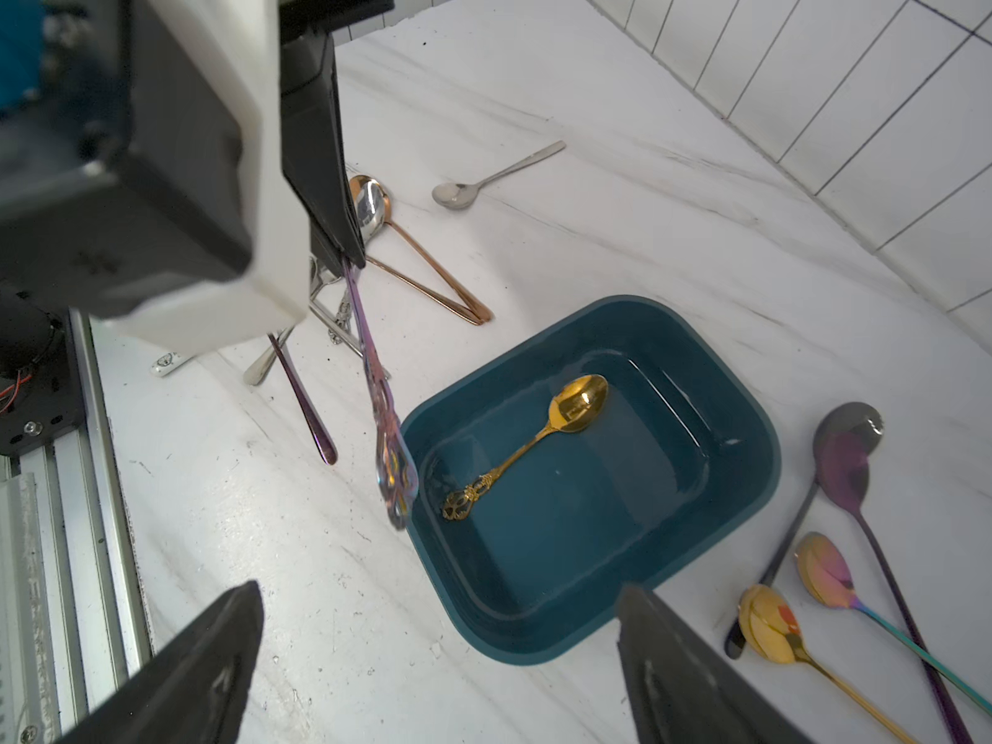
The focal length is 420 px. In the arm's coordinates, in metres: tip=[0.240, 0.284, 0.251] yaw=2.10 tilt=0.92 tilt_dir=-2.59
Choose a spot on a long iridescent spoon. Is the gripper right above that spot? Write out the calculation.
Long iridescent spoon: at (824, 571)
Going straight down, the gripper lands at: (444, 597)
Error right in the image ≈ 0.259 m
Error up in the image ≈ 0.017 m
Image right, in the arm's axes = (cos(yaw), sin(yaw)) = (cos(2.10), sin(2.10)) = (-0.505, 0.863)
Image up, in the arm's axes = (-sin(yaw), cos(yaw)) = (-0.863, -0.505)
Move = error right * image right + error up * image up = 0.259 * (-0.505, 0.863) + 0.017 * (-0.863, -0.505) = (-0.145, 0.215) m
New position = tip + move = (0.240, 0.284) + (-0.145, 0.215) = (0.095, 0.499) m
Distance to move = sqrt((-0.145)^2 + 0.215^2) = 0.259 m
Lined up (within 0.02 m)? 0.259 >= 0.02, so no
